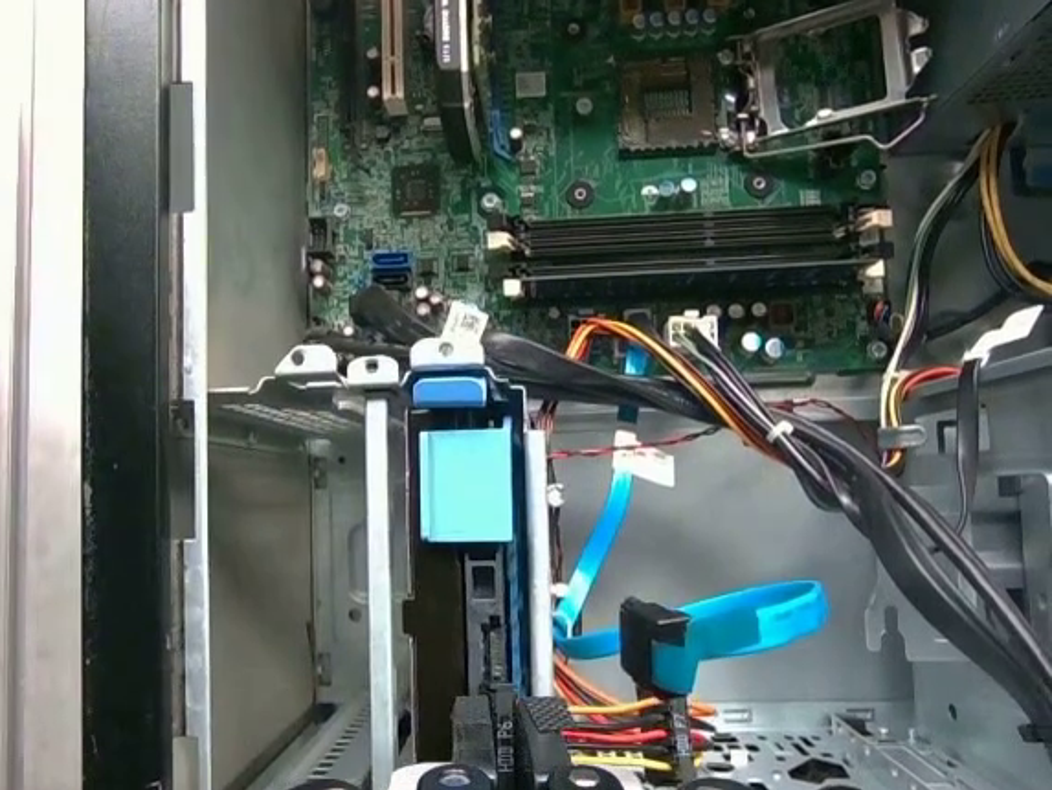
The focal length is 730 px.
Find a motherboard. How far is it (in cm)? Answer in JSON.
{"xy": [551, 164], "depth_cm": 32.0}
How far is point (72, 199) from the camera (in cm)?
36.3
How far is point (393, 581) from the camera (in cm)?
17.9
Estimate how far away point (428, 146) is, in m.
0.326
